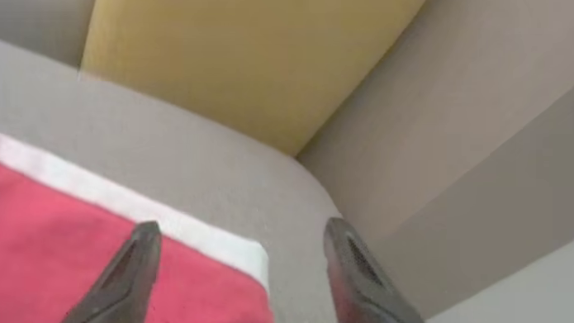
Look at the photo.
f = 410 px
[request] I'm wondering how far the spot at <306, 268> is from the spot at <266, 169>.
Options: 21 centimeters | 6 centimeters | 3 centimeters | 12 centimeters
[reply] 12 centimeters
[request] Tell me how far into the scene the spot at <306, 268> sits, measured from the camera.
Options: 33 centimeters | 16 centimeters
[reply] 33 centimeters
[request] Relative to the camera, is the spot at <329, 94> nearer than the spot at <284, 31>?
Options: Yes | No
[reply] No
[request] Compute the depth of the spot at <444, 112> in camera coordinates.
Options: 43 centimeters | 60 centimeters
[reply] 43 centimeters
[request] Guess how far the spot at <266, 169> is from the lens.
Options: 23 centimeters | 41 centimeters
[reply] 41 centimeters
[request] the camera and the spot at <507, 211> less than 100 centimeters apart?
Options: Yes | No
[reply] Yes
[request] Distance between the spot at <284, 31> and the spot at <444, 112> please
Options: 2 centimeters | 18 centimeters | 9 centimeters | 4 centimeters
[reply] 18 centimeters
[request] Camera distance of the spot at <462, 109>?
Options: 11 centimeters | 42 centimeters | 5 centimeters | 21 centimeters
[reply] 42 centimeters
